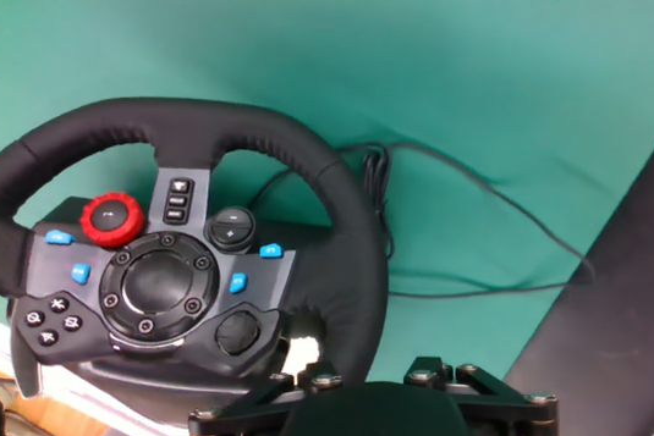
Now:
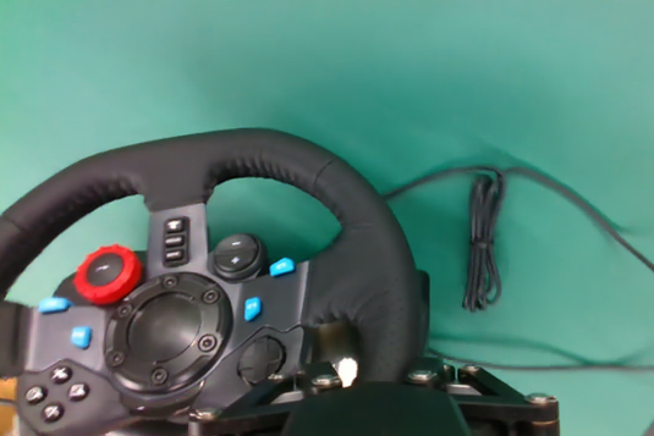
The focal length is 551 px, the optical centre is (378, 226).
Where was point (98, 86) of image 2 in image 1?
[7, 74]
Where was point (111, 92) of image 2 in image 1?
[21, 79]
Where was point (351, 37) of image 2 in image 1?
[246, 24]
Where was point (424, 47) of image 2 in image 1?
[314, 33]
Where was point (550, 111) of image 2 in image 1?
[428, 90]
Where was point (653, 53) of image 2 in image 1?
[511, 37]
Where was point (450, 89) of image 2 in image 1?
[340, 71]
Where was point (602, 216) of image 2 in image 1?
[476, 180]
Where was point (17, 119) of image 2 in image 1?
out of view
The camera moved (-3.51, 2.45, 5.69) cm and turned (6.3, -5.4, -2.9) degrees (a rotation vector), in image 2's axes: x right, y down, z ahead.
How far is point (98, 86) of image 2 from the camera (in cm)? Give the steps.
In image 1: (7, 74)
Lens distortion: small
Without the rotation = (7, 74) rotated by (-6.3, 5.4, 2.9) degrees = (92, 128)
Shift in y = 128 - 86 = 42 px
Pixels from centre = 128 - 226 = -98 px
Depth = (focal length * move down - pixels from centre * move ahead) / shift = (551 * 2.45 - (-98) * 5.69) / 42 = (1349.95 - (-557.62)) / 42 = 1907.57 / 42 = 45.4 cm
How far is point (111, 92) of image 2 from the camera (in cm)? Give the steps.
In image 1: (21, 79)
Lens distortion: small
Without the rotation = (21, 79) rotated by (-6.3, 5.4, 2.9) degrees = (104, 133)
Shift in y = 133 - 92 = 41 px
Pixels from centre = 133 - 226 = -93 px
Depth = (focal length * move down - pixels from centre * move ahead) / shift = (551 * 2.45 - (-93) * 5.69) / 41 = (1349.95 - (-529.17)) / 41 = 1879.12 / 41 = 45.8 cm
